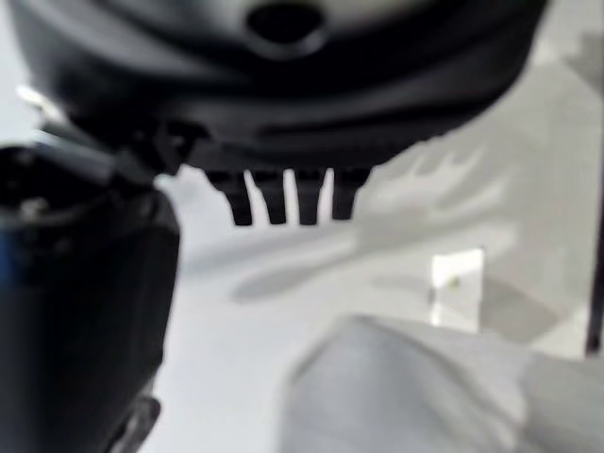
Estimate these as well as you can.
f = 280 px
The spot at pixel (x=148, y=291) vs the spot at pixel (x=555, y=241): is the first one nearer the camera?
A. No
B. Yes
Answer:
B
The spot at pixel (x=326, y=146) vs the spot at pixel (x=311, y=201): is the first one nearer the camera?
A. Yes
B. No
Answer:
A
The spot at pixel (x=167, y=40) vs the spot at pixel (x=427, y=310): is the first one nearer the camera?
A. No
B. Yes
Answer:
B
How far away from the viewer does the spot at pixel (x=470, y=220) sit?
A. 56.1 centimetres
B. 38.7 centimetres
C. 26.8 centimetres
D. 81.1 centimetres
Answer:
B
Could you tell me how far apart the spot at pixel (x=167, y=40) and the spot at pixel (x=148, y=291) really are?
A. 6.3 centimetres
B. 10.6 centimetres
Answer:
A
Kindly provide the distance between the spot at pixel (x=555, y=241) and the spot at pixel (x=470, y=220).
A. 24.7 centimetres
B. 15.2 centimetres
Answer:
B
